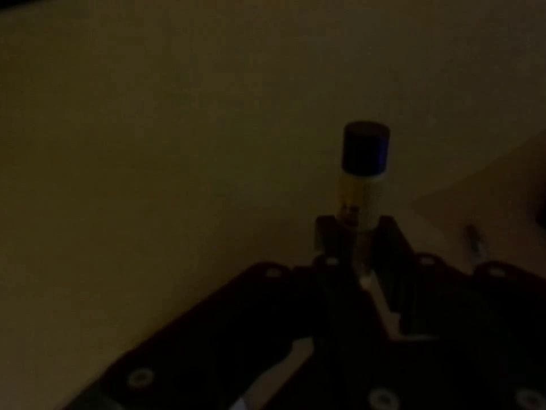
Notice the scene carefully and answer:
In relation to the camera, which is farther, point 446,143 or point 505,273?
point 446,143

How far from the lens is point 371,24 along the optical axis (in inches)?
14.29

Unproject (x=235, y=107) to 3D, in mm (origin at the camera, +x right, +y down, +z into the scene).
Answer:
(-34, -89, 382)

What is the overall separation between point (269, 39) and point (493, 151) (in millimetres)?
223

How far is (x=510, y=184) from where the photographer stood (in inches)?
14.54

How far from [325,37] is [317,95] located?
5.0 centimetres

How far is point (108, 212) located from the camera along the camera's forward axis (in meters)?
0.41

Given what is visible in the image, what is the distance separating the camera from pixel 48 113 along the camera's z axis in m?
0.40

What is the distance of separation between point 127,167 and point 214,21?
0.16 m

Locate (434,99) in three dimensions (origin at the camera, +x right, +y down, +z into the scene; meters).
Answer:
(0.143, -0.093, 0.366)

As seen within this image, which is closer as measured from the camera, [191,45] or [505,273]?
[505,273]

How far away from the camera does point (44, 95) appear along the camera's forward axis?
1.308 ft

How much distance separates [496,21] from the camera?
13.93 inches

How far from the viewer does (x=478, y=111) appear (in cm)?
36.4

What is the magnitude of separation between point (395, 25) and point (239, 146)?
17.3cm

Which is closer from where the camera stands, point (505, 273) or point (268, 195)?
point (505, 273)

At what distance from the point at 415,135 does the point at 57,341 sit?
405 mm

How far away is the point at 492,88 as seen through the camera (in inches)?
14.20

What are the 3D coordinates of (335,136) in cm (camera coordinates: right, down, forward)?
(5.7, -6.2, 37.7)

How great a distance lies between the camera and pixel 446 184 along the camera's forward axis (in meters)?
0.37

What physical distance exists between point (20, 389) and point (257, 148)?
1.160 ft
